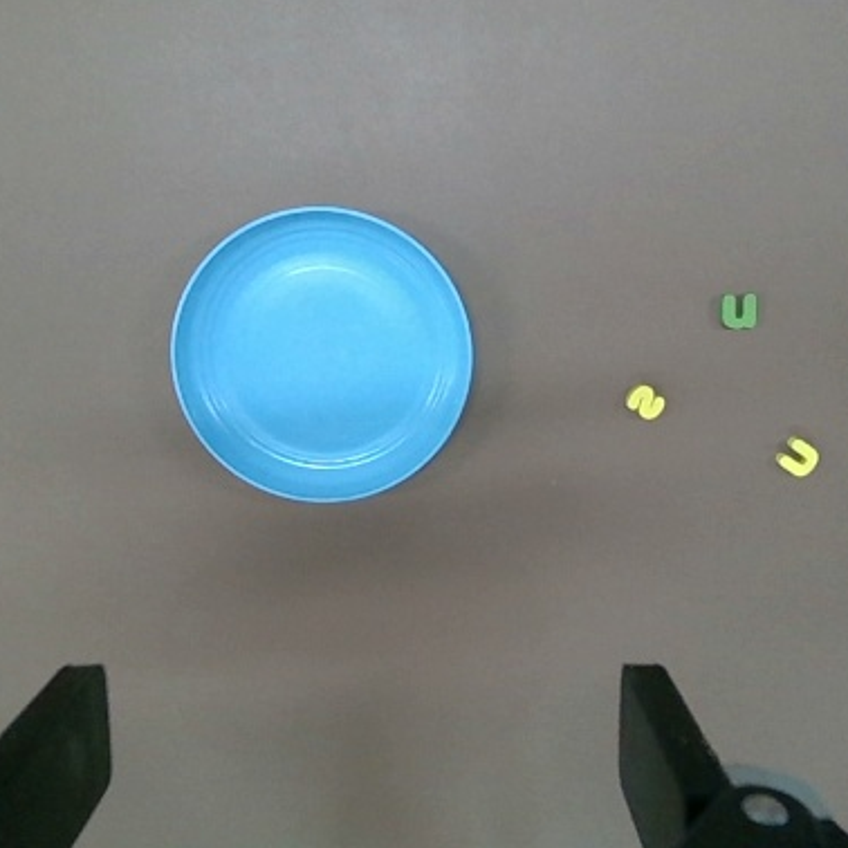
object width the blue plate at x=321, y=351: 0.197 metres
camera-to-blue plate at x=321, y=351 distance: 0.592 metres
